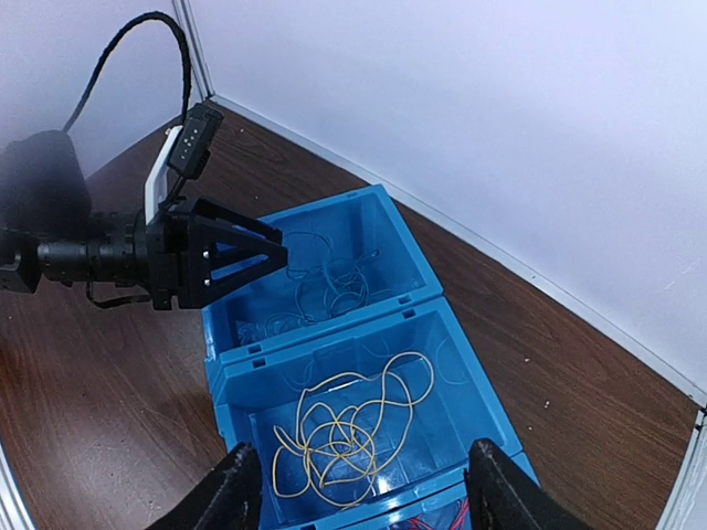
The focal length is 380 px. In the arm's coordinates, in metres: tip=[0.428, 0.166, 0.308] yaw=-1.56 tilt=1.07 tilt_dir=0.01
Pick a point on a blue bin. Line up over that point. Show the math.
Blue bin: at (256, 391)
Going straight down, the gripper lands at: (367, 497)
Error right in the image ≈ -0.103 m
Error up in the image ≈ 0.094 m
Image right, in the arm's axes = (cos(yaw), sin(yaw)) = (cos(-1.56), sin(-1.56)) = (0.011, -1.000)
Image up, in the arm's axes = (-sin(yaw), cos(yaw)) = (1.000, 0.011)
Move = error right × image right + error up × image up = -0.103 × (0.011, -1.000) + 0.094 × (1.000, 0.011) = (0.093, 0.104) m
New position = tip + move = (0.428, 0.166) + (0.093, 0.104) = (0.521, 0.270) m
Length of the move = √(0.093² + 0.104²) = 0.140 m
Lined up already (within 0.02 m)? 0.140 ≥ 0.02, so no
